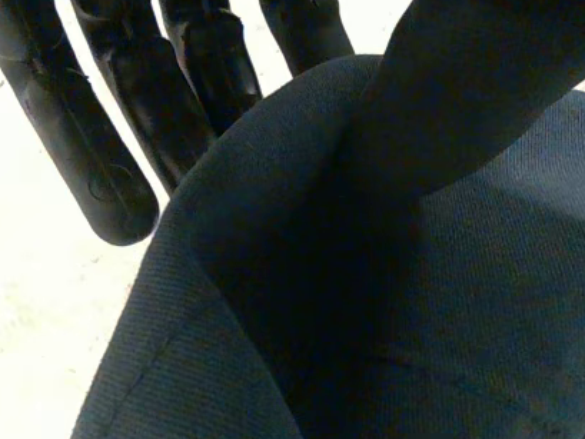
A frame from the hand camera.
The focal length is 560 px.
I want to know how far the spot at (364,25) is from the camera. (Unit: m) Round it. 0.81
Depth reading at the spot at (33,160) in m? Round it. 0.65
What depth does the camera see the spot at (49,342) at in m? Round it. 0.66
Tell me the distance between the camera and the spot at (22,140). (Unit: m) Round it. 0.64
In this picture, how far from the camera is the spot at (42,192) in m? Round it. 0.65
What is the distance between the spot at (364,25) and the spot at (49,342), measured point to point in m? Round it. 0.60
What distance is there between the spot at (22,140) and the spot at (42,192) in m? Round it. 0.06
